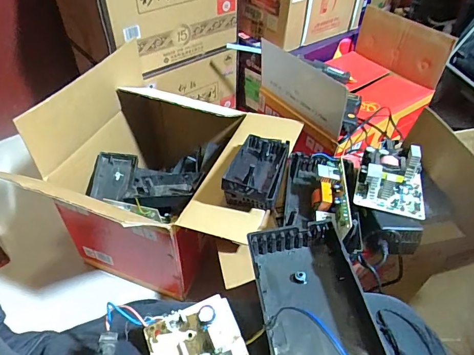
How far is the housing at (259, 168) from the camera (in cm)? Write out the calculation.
Edges: (262, 137), (244, 208)
Real size: about 13.8 cm
Apparent size = sqrt((262 - 244)^2 + (208 - 137)^2) = 73 px
Focal length: about 360 px
Distance from the camera = focal length * real size / apparent size = 360 * 13.8 / 73 = 68.1 cm
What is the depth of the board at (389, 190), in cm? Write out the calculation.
Edges: (389, 140), (389, 253)
Real size: about 19.7 cm
Apparent size = 253 - 140 = 113 px
Distance from the camera = focal length * real size / apparent size = 360 * 19.7 / 113 = 62.8 cm
